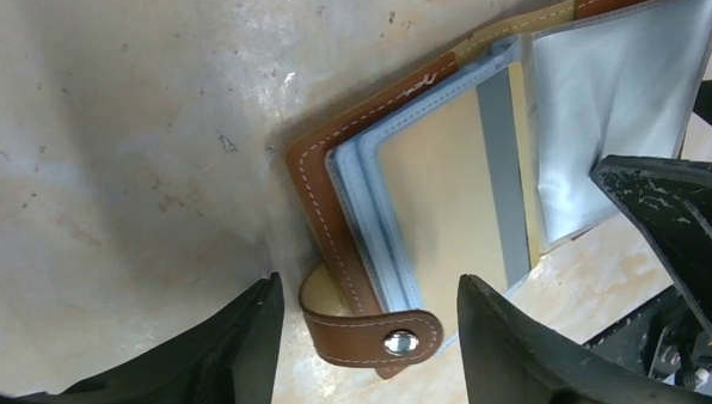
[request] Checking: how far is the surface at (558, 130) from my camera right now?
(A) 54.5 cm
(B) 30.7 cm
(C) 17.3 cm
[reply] C
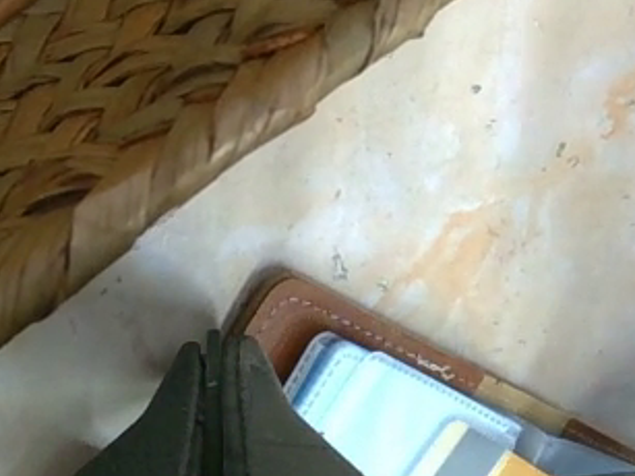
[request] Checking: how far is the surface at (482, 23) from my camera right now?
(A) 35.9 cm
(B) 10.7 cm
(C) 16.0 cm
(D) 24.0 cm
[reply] C
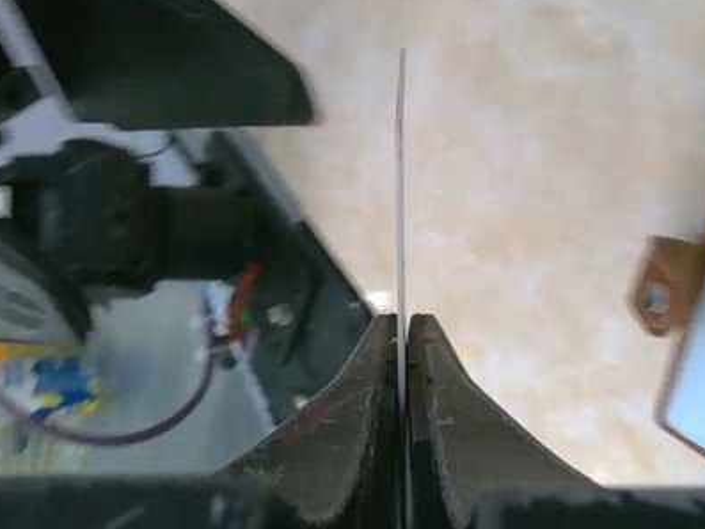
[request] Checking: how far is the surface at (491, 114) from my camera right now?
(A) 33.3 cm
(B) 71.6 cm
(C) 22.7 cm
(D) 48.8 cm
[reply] A
